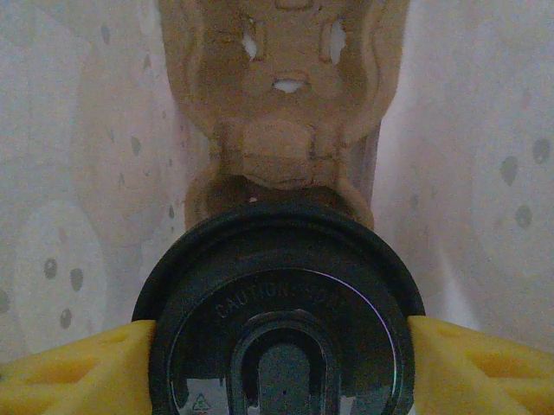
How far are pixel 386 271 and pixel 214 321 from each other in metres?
0.046

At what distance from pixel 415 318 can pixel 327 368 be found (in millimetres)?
27

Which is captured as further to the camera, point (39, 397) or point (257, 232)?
point (257, 232)

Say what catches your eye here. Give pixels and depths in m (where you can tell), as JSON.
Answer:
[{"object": "takeout coffee", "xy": [277, 320], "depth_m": 0.077}, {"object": "brown moulded cup carrier", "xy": [286, 104]}]

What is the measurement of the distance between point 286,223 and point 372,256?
0.081 ft

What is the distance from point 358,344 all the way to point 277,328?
0.020 m

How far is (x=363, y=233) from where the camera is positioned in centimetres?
8.6

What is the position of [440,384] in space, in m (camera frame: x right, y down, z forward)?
(0.034, 0.037, 0.069)

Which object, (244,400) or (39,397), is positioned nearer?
(39,397)

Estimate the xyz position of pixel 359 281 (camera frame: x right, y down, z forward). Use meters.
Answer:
(0.019, 0.017, 0.078)

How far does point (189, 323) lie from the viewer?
78 mm

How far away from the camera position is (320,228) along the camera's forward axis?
0.087 meters

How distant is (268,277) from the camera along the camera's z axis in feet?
0.254

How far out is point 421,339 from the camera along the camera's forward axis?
7.9 centimetres

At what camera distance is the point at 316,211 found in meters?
0.085

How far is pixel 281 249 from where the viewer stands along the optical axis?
0.077 meters

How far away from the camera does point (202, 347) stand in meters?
0.079
